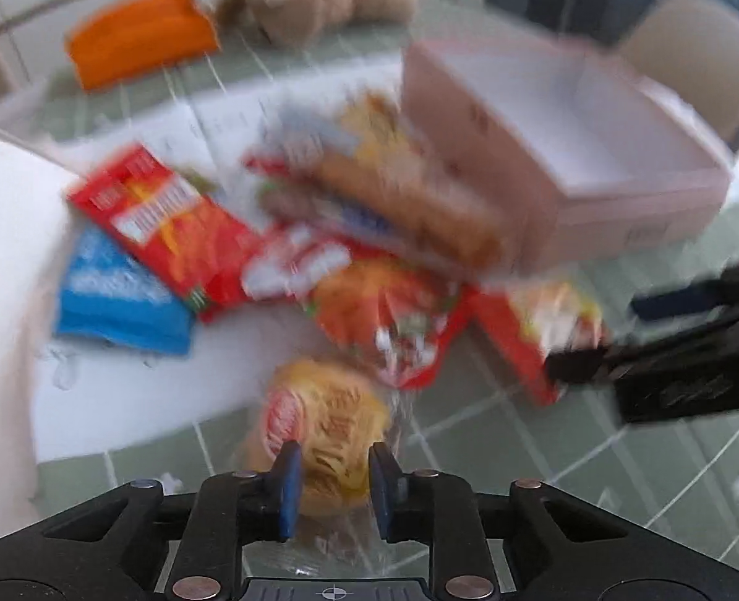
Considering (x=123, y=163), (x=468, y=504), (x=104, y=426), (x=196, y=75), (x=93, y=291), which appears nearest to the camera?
(x=468, y=504)

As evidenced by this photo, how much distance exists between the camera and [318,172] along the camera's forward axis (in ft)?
0.906

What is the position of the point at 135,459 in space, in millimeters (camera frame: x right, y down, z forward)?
(-109, 73, 188)

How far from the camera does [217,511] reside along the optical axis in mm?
77

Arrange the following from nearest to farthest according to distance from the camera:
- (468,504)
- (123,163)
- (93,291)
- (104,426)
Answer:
(468,504), (104,426), (93,291), (123,163)

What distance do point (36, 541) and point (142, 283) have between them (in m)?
0.196

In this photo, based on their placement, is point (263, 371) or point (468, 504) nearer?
point (468, 504)

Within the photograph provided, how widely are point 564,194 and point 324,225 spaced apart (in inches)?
5.44

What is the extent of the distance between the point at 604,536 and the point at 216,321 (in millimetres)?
211

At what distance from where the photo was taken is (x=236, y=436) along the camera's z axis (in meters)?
0.201

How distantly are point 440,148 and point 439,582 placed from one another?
0.997ft

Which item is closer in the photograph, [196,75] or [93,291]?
[93,291]

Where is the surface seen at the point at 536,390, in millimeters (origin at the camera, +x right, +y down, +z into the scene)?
(79, 40, 204)

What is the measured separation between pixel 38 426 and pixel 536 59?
1.519ft

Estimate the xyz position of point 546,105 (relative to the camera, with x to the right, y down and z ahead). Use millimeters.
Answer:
(169, -186, 390)

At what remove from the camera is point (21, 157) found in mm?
219

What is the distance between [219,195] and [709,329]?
0.866ft

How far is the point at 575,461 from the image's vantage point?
0.202m

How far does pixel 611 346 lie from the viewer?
15.2cm

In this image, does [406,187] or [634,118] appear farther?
[634,118]

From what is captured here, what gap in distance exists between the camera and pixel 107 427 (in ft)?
0.636

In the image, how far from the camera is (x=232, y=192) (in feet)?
0.962

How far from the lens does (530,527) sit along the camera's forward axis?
7.6 cm
